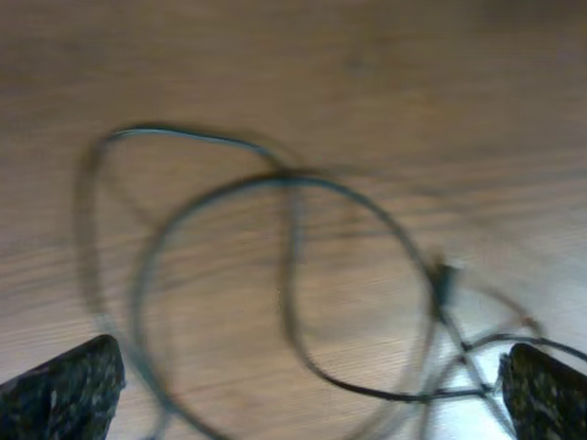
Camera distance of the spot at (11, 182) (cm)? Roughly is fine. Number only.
22
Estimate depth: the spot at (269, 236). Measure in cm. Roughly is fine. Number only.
23
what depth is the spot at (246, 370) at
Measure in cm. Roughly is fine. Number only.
23
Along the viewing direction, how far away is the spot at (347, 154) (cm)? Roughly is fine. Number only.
23
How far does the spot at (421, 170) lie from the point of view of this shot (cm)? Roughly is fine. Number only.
23
